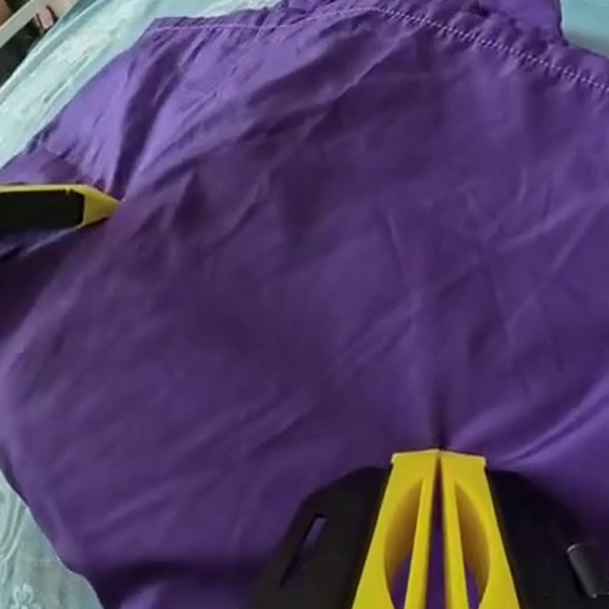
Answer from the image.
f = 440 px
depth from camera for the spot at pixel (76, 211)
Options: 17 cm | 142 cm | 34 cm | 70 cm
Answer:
34 cm
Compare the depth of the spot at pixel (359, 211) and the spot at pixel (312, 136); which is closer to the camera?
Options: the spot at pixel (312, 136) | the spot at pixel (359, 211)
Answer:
the spot at pixel (359, 211)
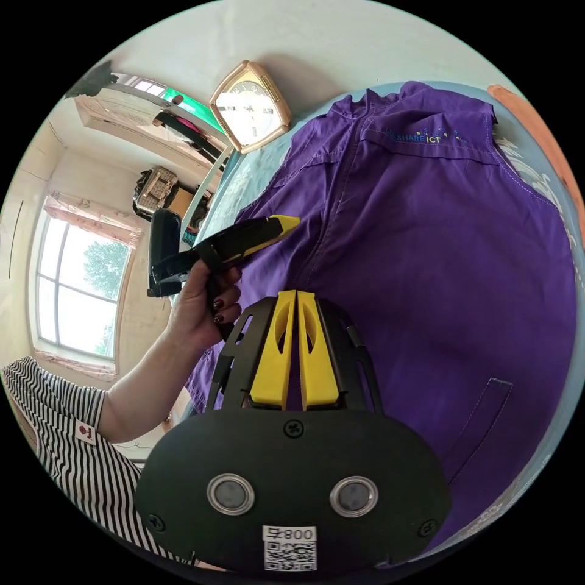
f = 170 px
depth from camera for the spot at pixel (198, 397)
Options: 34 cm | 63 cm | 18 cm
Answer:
34 cm
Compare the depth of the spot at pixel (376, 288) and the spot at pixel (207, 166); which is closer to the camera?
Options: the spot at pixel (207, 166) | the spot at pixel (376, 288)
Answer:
the spot at pixel (376, 288)
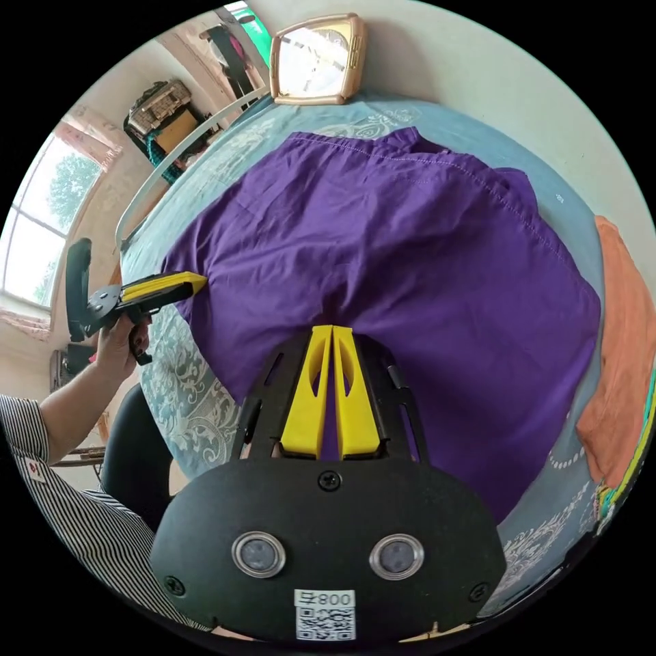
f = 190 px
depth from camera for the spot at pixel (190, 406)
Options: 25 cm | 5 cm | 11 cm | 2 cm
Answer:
25 cm
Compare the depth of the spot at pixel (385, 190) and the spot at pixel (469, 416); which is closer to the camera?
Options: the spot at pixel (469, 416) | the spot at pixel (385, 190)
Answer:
the spot at pixel (469, 416)
